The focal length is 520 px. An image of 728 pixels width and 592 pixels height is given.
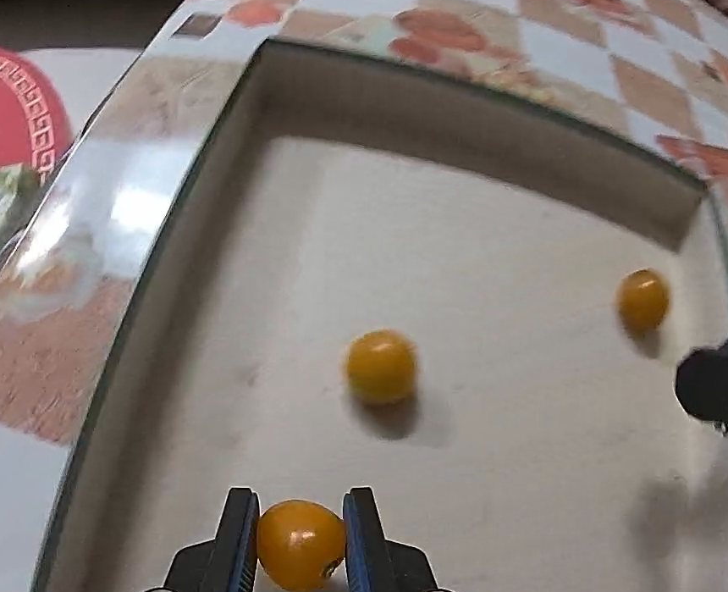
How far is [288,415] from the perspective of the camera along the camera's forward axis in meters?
0.152

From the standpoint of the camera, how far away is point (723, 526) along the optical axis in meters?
0.140

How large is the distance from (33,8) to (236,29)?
53.66 inches

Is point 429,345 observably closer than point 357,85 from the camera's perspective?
Yes

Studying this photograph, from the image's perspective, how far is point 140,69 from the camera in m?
0.224

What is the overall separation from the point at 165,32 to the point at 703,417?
0.289m

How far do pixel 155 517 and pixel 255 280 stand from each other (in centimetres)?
8.3

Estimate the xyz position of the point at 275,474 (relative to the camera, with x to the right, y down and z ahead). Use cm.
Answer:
(-2.5, 5.1, 14.3)

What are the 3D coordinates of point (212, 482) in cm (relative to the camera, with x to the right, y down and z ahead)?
(-4.3, 5.3, 13.9)

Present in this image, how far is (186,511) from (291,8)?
261 millimetres

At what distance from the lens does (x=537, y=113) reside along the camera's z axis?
0.201 meters

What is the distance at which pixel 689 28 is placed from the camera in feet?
1.222

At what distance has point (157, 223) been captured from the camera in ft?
0.601

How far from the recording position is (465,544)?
0.141m

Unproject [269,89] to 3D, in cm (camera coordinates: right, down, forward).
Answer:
(-3.8, -8.9, 20.8)

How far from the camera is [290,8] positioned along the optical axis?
264 mm

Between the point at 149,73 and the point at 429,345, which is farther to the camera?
the point at 149,73

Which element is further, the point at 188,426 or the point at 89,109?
the point at 89,109

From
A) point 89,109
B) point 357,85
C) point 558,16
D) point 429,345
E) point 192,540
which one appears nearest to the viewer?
point 192,540

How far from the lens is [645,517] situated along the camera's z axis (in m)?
0.155

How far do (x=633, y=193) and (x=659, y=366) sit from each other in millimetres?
81

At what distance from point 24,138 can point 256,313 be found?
1.462ft

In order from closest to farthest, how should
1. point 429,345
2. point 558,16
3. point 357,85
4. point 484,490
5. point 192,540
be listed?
point 192,540, point 484,490, point 429,345, point 357,85, point 558,16
